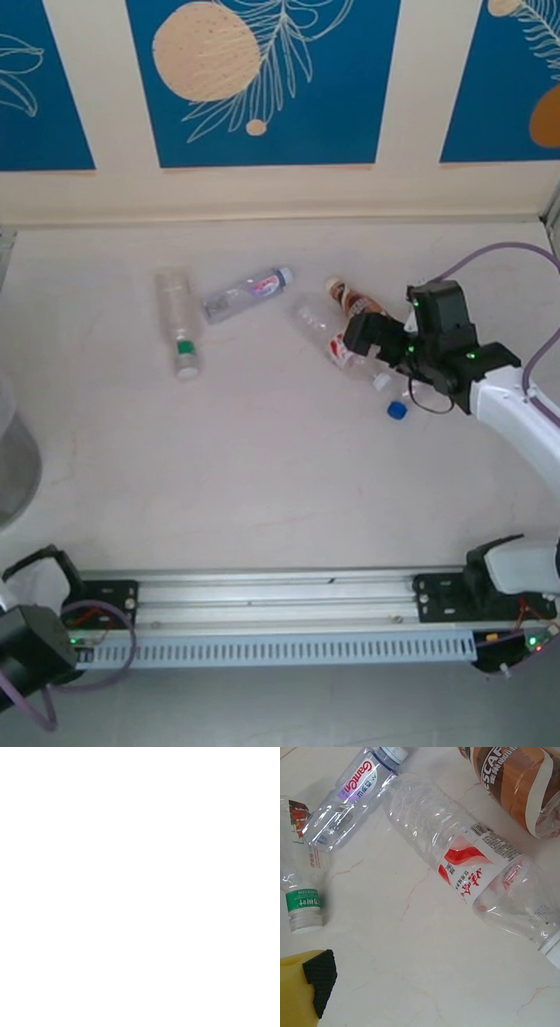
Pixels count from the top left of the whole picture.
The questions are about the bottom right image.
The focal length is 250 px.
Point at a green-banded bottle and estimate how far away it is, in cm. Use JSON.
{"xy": [292, 865], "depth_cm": 34.8}
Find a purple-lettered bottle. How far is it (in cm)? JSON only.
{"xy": [355, 789], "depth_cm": 30.3}
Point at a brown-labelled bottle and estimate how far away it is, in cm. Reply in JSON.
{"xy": [523, 774], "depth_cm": 18.1}
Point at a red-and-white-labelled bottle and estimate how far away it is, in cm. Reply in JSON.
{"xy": [472, 868], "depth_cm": 18.7}
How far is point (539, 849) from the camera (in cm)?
22.6
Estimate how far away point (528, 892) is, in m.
0.175
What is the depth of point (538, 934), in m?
0.173
